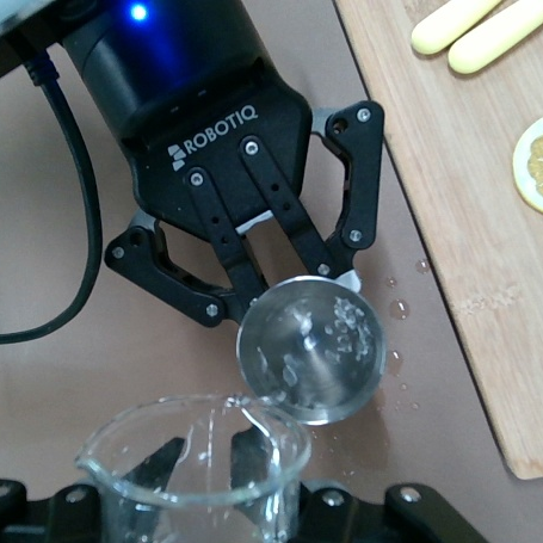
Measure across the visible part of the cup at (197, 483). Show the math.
Physical span ≈ 4.6 cm
Endpoints: (97, 483), (298, 483)
Apparent span = 298 - 97 = 201 px
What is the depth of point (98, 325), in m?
0.361
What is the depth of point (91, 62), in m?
0.168
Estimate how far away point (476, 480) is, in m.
0.256
